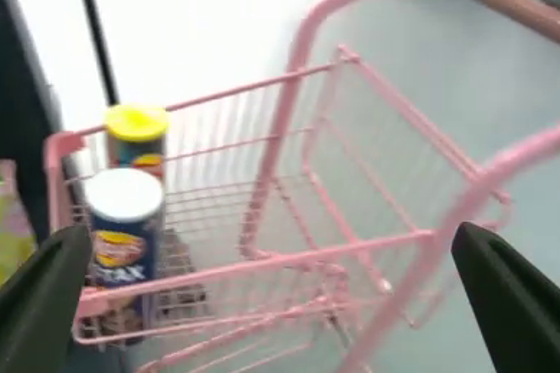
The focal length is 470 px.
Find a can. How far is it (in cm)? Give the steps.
Position in the image: (137, 123)
Endpoints: (108, 139), (164, 144)
Span in pixels = sqrt((164 - 108)^2 + (144 - 139)^2) = 56 px
Real span ≈ 5.9 cm
Distance from the camera = focal length * real span / span in pixels = 470 * 5.9 / 56 = 49.5 cm
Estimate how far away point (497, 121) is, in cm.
207.7
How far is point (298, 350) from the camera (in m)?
1.206
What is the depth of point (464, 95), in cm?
220.0
